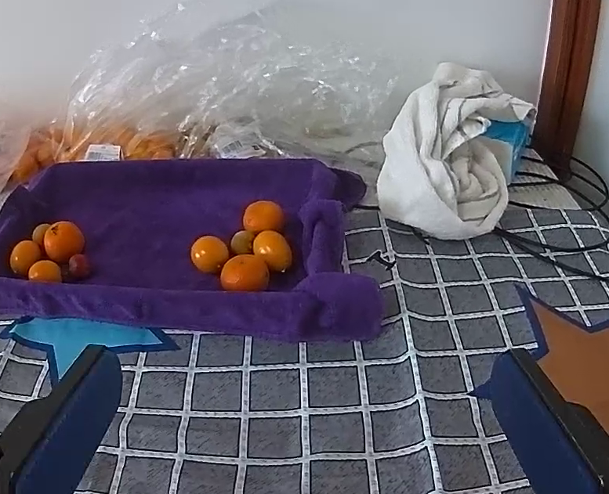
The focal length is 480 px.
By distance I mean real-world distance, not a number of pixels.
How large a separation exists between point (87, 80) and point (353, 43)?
1.174ft

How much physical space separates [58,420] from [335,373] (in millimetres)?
283

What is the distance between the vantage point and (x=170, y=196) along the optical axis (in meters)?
0.53

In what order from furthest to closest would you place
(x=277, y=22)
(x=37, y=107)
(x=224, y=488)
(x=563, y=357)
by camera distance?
(x=37, y=107)
(x=277, y=22)
(x=563, y=357)
(x=224, y=488)

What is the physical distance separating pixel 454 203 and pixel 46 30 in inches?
22.68

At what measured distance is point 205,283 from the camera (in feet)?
1.39

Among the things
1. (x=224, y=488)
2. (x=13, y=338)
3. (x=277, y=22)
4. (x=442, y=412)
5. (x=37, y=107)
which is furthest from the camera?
(x=37, y=107)

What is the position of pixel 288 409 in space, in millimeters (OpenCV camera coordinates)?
(-11, 116, 330)

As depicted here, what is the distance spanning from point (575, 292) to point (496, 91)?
299 millimetres

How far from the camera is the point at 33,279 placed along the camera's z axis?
0.40m

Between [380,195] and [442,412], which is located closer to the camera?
[442,412]

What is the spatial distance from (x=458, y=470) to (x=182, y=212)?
0.37 m

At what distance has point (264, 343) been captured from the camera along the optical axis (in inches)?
14.80

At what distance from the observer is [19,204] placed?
1.509 feet

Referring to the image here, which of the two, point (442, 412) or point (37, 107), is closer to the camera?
point (442, 412)

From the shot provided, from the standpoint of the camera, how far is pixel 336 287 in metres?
0.36

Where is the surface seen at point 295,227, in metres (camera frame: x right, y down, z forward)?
(-0.009, -0.019, 0.480)

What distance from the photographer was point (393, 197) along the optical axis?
1.532 feet

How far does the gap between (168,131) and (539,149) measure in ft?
1.72

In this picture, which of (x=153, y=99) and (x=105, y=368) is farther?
(x=153, y=99)

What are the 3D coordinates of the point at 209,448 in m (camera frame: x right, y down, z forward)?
(-0.064, 0.138, 0.305)

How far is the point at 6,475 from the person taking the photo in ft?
0.21

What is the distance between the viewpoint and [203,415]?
327 millimetres
